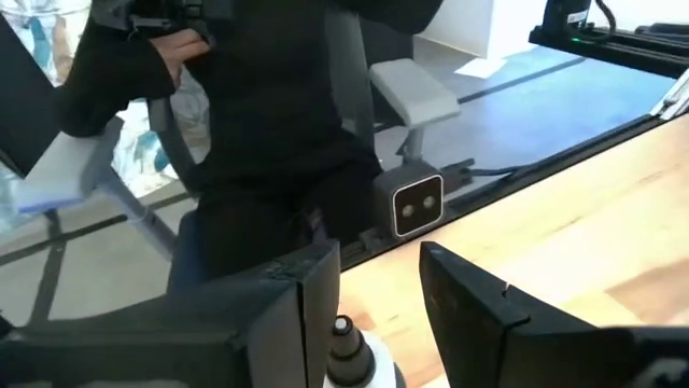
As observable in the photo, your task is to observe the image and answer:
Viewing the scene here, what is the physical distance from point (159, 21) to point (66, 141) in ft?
0.862

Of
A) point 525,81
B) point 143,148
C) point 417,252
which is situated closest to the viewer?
point 417,252

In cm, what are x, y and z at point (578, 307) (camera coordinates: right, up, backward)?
(14.2, -7.1, -21.7)

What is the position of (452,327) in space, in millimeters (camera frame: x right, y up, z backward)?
(23, -30, -80)

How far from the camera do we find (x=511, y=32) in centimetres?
256.6

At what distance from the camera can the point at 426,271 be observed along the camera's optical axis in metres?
0.096

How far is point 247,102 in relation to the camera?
1.767 ft

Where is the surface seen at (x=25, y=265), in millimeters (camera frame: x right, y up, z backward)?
(-1298, -283, -1377)

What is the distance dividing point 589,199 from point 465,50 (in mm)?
2877

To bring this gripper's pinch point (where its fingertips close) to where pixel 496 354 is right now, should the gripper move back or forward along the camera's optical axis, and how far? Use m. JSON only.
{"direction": "back", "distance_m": 0.047}

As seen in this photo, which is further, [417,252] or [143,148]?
[143,148]

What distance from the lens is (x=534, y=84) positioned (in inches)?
81.96

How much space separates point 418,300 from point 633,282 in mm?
141

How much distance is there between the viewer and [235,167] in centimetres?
58.7

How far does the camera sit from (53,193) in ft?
1.612

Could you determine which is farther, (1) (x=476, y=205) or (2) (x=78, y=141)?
(2) (x=78, y=141)

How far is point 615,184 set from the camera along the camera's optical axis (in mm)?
301

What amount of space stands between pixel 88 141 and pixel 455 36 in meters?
2.910

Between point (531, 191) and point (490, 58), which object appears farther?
point (490, 58)

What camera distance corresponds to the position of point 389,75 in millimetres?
695

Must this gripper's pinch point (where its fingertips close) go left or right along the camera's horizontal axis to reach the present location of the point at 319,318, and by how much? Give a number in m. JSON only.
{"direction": "left", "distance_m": 0.017}

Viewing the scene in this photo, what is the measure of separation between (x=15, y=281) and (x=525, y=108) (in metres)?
2.407

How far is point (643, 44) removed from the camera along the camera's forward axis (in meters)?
0.483

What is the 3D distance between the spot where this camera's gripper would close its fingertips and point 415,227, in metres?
0.160

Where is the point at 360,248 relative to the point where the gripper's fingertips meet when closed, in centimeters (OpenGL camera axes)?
(-0.4, -2.3, -16.1)

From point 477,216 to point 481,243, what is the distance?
3.0 cm

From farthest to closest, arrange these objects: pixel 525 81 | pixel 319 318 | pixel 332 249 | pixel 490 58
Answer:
pixel 490 58
pixel 525 81
pixel 332 249
pixel 319 318
